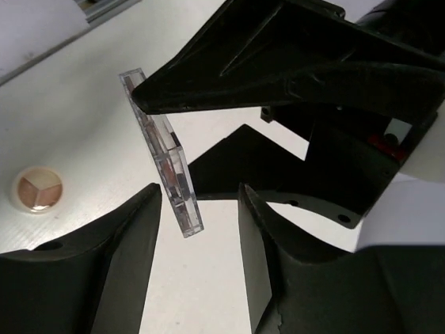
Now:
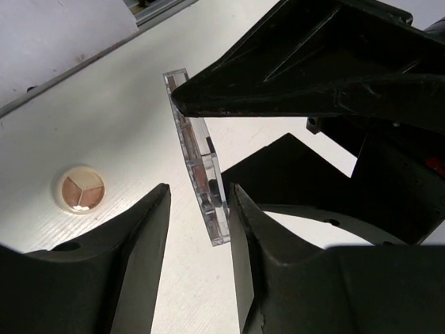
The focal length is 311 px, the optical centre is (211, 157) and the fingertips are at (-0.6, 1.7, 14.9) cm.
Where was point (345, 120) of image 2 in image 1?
[295, 107]
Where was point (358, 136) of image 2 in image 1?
[307, 121]
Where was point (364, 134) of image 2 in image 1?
[313, 119]
